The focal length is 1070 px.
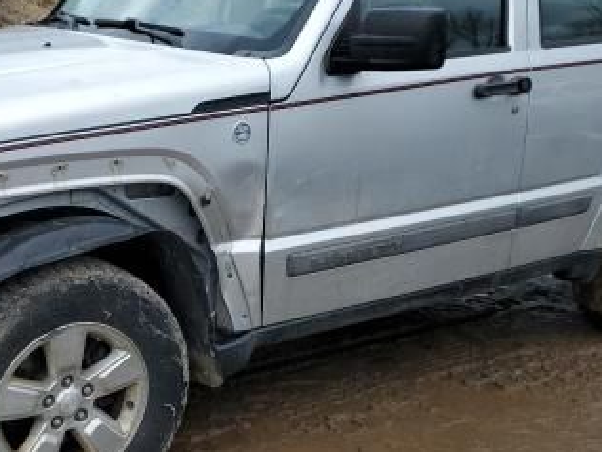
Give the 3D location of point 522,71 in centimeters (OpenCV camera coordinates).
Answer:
(88, -61, 437)

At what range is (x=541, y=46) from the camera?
4.46 metres

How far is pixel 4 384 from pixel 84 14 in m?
1.91

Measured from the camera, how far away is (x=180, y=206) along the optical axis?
3.51m

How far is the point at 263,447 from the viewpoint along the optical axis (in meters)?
4.02

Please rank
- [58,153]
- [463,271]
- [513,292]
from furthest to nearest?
[513,292] > [463,271] > [58,153]

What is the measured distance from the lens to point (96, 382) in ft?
11.0

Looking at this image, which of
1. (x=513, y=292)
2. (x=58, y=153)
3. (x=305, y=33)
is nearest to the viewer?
(x=58, y=153)

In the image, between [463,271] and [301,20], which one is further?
[463,271]

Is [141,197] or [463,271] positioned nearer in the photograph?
[141,197]

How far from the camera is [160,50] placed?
379 centimetres

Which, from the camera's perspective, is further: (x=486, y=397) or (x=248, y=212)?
(x=486, y=397)

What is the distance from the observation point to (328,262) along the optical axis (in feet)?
12.7

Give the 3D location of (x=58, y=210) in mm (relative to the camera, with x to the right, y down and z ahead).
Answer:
(-752, -47, 3271)

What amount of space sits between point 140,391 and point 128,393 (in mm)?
44

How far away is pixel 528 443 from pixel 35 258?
2.12 metres

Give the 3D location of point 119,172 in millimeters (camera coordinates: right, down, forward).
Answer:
(-563, -165, 3282)

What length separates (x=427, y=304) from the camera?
14.4ft

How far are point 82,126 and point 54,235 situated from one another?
0.34m

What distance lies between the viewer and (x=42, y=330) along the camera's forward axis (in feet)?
10.4

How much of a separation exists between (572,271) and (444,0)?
4.98 ft

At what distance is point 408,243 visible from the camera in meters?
4.12

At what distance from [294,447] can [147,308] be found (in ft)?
3.22
